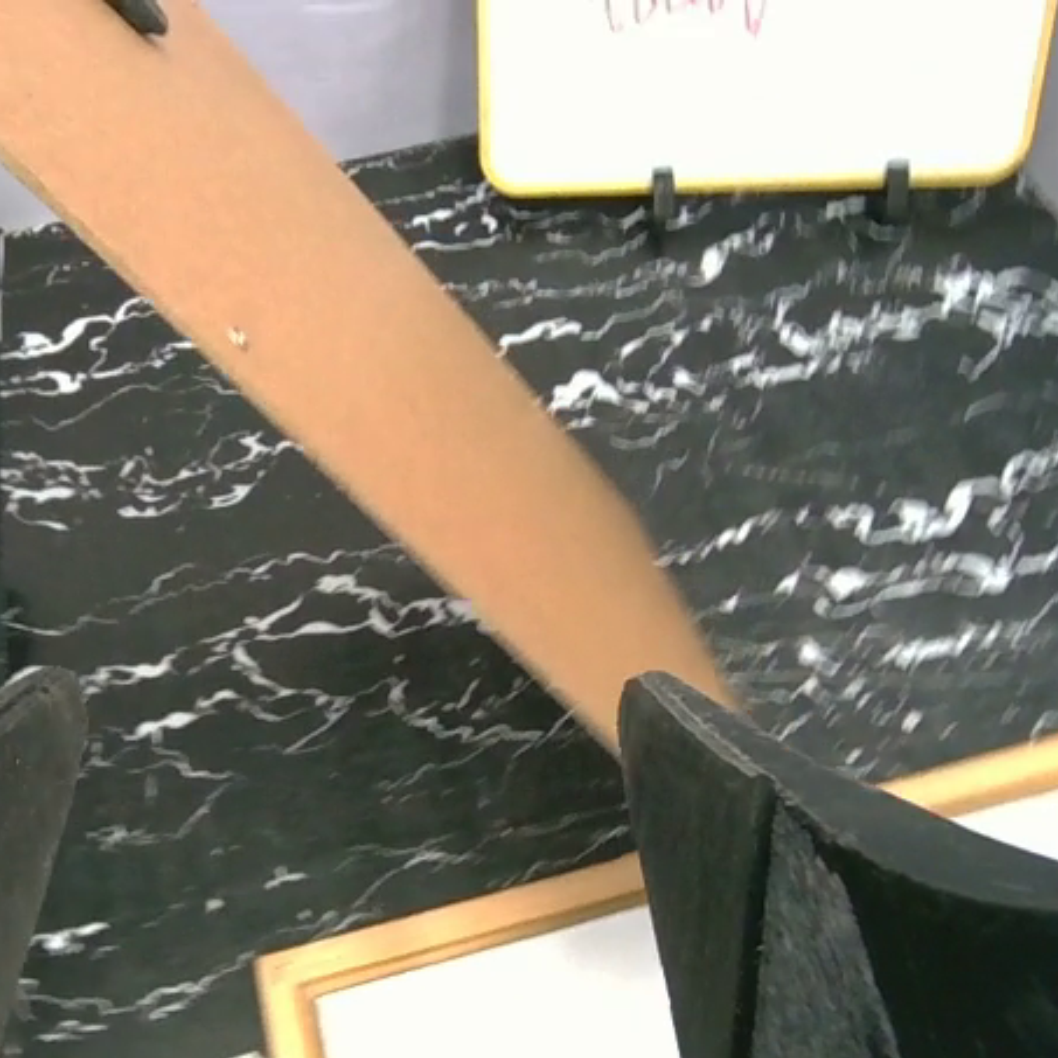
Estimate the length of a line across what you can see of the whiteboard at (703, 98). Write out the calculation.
Physical size ≈ 34.8 cm
Endpoints: (479, 98), (1035, 98)
Size in pixels = 1035 − 479 = 556 px
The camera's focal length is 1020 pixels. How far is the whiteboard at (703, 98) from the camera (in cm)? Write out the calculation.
Depth = focal length × physical size ÷ size in pixels = 1020 × 34.8 ÷ 556 = 63.8 cm
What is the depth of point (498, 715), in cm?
51.0
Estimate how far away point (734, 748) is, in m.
0.11
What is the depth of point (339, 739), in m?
0.51
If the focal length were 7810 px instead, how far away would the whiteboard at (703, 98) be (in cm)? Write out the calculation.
Depth = focal length × physical size ÷ size in pixels = 7810 × 34.8 ÷ 556 = 488.8 cm
